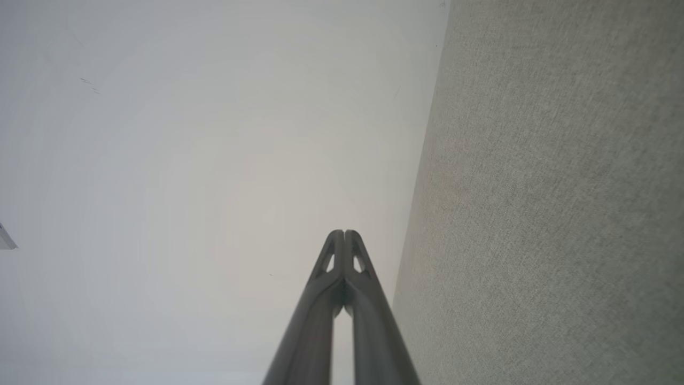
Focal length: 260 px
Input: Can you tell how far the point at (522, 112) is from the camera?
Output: 172 mm
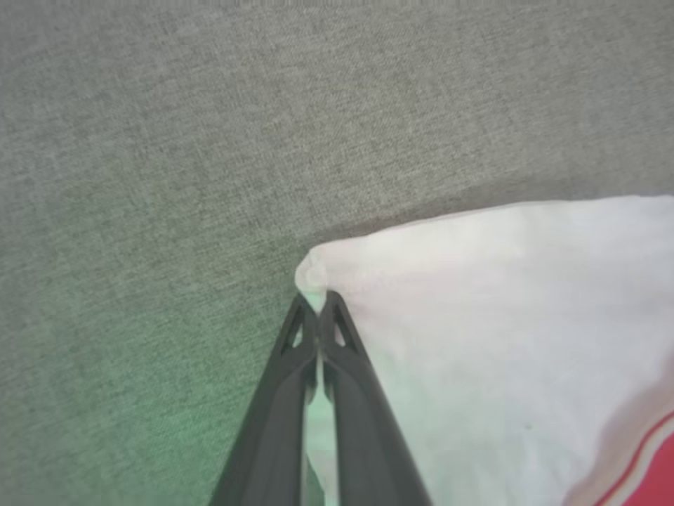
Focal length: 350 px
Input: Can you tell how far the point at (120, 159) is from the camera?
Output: 119 mm
